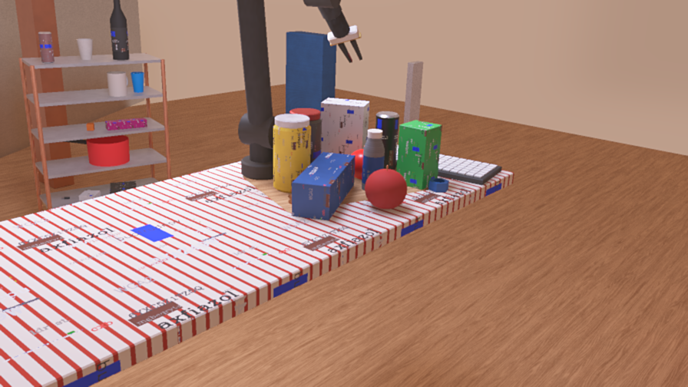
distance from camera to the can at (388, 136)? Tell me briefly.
About 1.43 metres from the camera.
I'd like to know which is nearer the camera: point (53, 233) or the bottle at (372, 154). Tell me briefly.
Point (53, 233), I think.
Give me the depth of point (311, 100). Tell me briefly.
That's 2.90 metres.
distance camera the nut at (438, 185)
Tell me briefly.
Its depth is about 1.34 metres.
